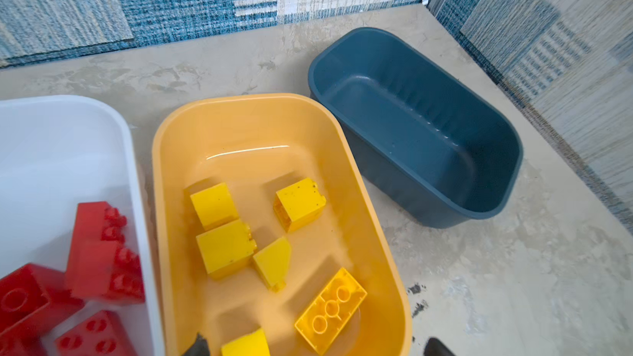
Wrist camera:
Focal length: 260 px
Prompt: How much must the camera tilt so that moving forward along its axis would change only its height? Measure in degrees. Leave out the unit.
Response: 33

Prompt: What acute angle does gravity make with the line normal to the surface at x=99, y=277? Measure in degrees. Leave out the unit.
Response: 3

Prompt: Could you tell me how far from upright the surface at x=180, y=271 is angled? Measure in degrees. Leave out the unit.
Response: 6

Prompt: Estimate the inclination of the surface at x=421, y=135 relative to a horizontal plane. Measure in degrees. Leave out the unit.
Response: 3

